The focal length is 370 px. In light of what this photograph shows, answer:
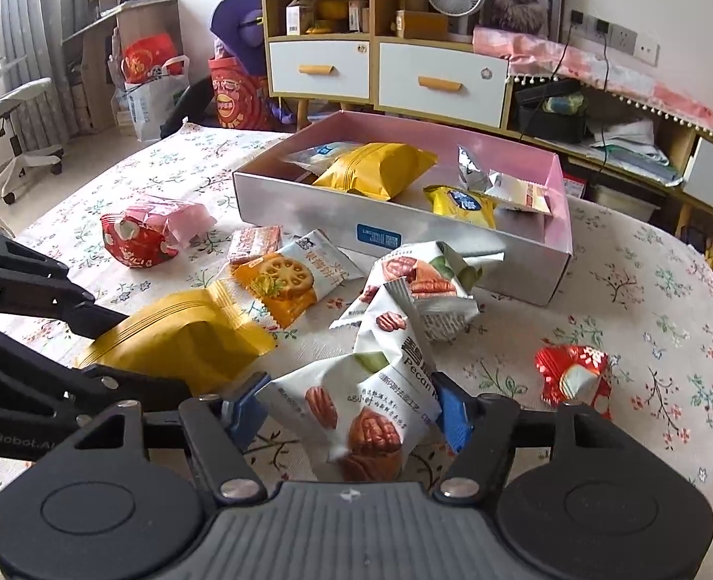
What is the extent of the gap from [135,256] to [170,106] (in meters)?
1.559

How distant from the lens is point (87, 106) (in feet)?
5.374

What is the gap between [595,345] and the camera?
0.204m

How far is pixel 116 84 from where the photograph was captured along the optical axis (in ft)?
4.454

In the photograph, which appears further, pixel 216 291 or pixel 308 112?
pixel 308 112

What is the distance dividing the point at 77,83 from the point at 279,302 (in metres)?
2.516

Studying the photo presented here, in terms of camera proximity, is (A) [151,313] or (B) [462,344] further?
(B) [462,344]

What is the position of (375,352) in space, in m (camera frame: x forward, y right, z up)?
(0.126, 0.007, -0.021)

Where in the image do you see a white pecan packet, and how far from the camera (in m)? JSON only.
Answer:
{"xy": [367, 404], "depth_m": 0.117}

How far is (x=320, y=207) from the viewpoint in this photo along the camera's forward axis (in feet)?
0.844

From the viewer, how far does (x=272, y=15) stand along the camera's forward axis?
37.51 inches

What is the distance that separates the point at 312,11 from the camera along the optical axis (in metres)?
0.973

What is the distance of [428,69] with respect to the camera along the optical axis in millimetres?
876

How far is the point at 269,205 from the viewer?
276 millimetres

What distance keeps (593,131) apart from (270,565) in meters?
1.101

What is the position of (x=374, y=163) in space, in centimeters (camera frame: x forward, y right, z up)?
(27.8, 1.4, 9.8)

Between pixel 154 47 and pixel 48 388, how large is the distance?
5.719ft

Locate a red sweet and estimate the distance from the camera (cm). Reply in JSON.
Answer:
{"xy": [572, 374], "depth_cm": 14.9}

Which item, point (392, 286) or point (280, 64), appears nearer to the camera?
point (392, 286)
